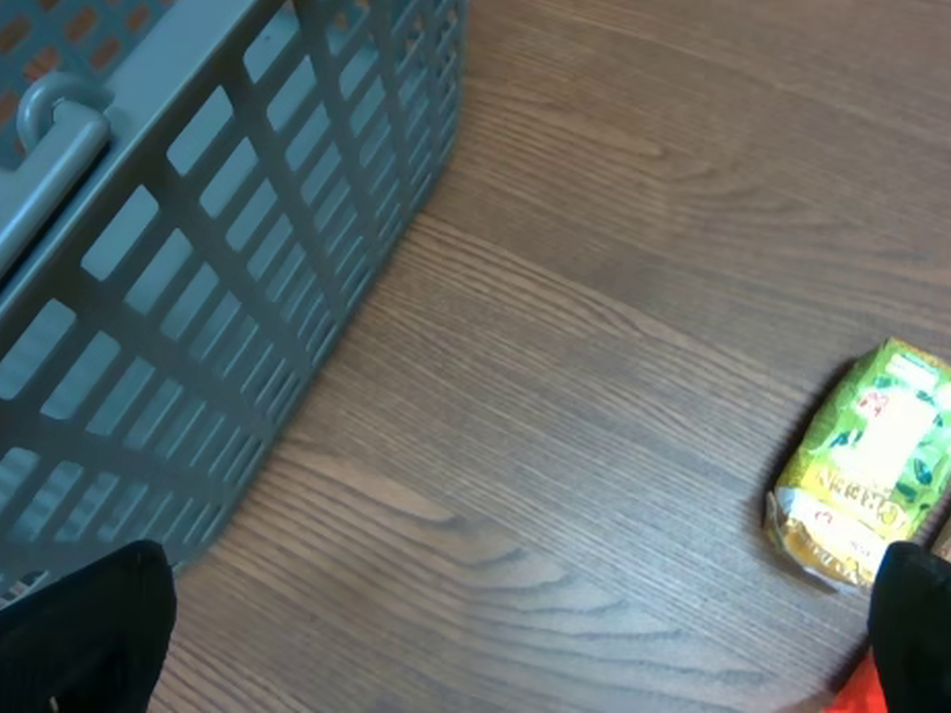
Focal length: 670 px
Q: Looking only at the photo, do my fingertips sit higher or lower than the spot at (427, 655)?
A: higher
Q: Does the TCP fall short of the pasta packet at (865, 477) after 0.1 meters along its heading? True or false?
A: true
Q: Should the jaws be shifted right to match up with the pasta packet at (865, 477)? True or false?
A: true
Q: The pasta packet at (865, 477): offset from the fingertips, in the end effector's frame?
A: right 0.187 meters, down 0.144 meters, forward 0.212 meters
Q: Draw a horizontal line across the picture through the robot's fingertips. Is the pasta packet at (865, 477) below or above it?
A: above
